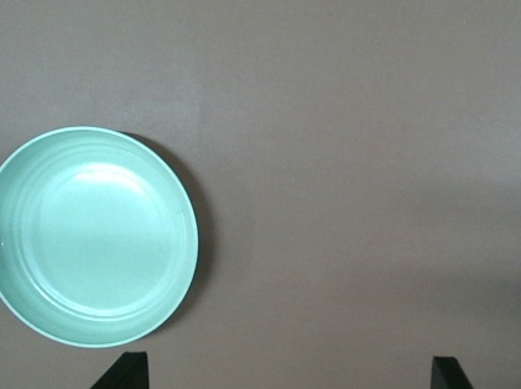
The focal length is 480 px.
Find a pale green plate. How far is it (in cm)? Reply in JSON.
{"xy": [89, 234], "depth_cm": 44.2}
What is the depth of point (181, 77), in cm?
42.9
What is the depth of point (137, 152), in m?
0.422
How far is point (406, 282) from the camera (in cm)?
43.6
